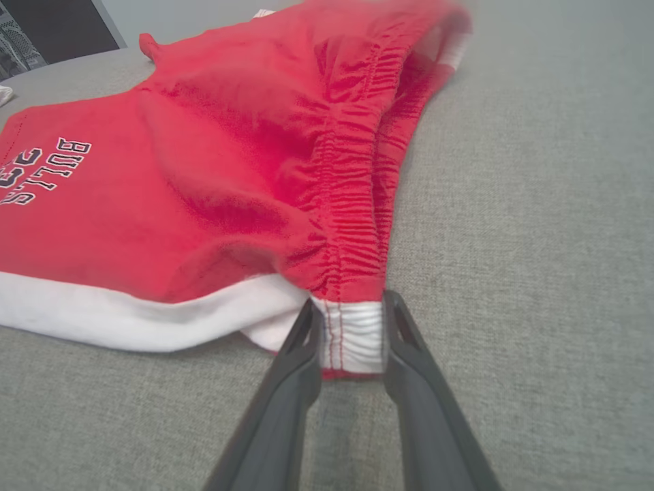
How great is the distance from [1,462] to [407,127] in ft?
0.671

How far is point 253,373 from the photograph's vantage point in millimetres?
108

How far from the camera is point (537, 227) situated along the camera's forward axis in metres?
0.118

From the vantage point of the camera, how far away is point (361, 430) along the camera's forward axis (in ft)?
0.308

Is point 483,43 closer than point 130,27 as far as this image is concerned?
Yes

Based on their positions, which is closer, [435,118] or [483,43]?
[435,118]

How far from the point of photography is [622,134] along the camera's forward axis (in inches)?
5.44

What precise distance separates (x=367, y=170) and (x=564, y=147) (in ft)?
0.304

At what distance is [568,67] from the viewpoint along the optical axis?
181 millimetres

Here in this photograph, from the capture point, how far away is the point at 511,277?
10.9 cm

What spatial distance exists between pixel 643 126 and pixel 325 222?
15.2 cm

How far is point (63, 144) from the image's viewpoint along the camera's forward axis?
204 millimetres

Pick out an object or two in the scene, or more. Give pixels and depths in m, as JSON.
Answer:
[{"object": "garment", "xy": [185, 191], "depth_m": 0.146}]

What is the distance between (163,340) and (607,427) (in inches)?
5.26

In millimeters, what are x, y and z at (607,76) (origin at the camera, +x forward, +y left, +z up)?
(169, -152, 92)

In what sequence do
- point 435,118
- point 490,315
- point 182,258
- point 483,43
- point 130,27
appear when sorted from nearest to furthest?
1. point 490,315
2. point 182,258
3. point 435,118
4. point 483,43
5. point 130,27

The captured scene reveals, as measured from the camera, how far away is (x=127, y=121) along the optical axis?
0.208 metres

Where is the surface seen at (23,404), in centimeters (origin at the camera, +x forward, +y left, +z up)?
(12.5, 11.0, -5.8)
